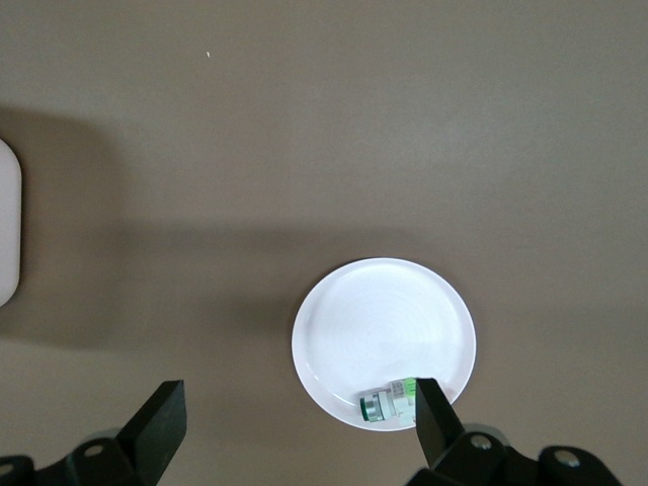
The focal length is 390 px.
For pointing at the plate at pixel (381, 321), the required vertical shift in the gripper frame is down.
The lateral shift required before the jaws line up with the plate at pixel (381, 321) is 7.0 cm right.
